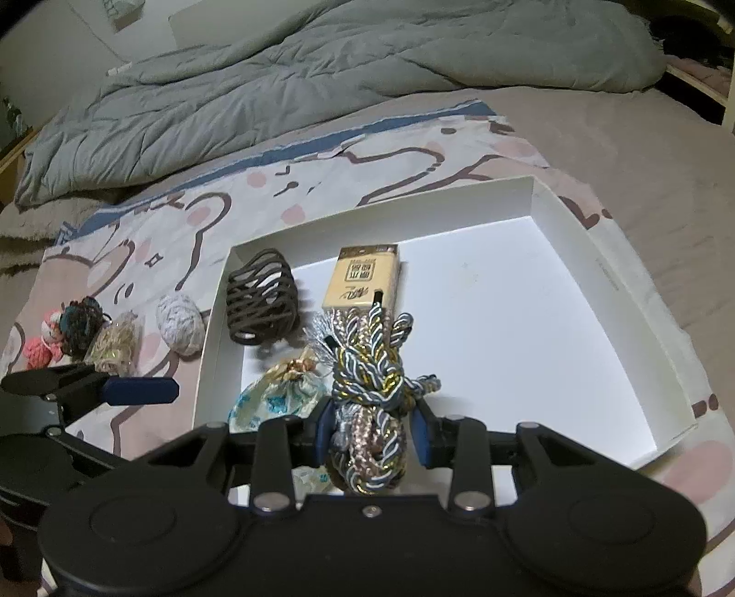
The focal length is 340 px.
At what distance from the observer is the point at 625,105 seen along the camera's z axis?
496mm

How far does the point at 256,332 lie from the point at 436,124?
402mm

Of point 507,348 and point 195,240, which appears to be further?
point 195,240

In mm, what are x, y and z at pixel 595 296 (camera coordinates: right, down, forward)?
(180, -18, 239)

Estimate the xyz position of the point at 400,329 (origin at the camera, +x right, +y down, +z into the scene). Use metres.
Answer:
(0.010, 0.004, 0.141)

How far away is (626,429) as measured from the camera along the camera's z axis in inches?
7.29

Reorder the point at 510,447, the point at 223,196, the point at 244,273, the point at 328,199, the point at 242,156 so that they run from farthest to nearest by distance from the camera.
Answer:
the point at 242,156, the point at 223,196, the point at 328,199, the point at 244,273, the point at 510,447

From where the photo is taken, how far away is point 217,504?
0.051 meters

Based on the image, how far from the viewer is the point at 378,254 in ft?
0.954

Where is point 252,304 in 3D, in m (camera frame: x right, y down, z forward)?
(-0.098, -0.012, 0.261)

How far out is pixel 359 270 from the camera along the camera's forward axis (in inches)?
11.12

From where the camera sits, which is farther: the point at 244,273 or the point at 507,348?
the point at 244,273

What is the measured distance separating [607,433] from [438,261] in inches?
8.13

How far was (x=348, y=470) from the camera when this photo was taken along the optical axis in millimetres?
113

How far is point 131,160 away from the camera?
1.809ft

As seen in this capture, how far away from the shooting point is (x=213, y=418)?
8.69 inches

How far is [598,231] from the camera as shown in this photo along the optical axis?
0.882 feet

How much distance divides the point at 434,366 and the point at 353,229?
0.500 feet

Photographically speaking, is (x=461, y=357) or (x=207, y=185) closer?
(x=461, y=357)

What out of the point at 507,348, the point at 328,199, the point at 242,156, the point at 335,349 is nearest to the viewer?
the point at 335,349

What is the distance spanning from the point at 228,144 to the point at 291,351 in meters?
0.554

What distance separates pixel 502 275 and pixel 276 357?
0.207 m

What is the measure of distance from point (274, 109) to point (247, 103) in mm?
61
